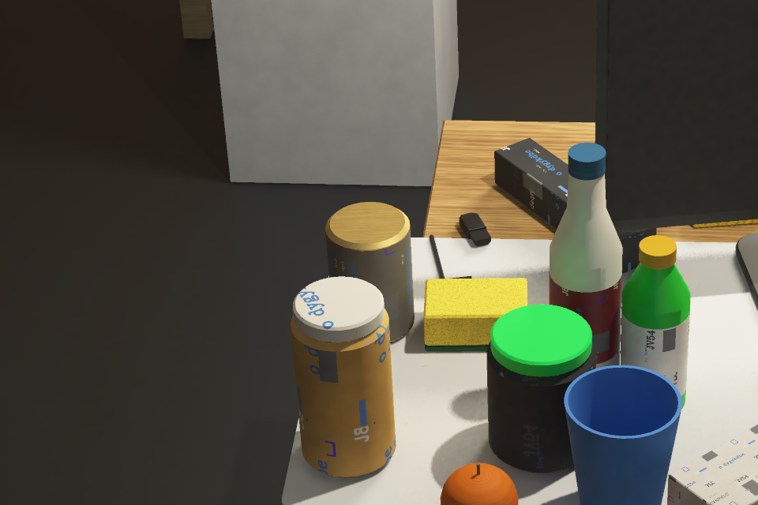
By my estimate, pixel x=53, y=150 is 339 centimeters from the camera.
By my estimate, the plug located at x=474, y=229 is 191 centimeters from the camera.
By my estimate, the sponge located at x=467, y=311 is 176 centimeters from the camera.
By my estimate, the hex key located at x=438, y=260 is 188 centimeters from the camera.
By my estimate, the bottle located at x=657, y=314 is 162 centimeters from the camera.
By my estimate, pixel x=326, y=104 is 316 centimeters from the camera.
The distance between the lens and pixel x=444, y=380 is 174 centimeters.
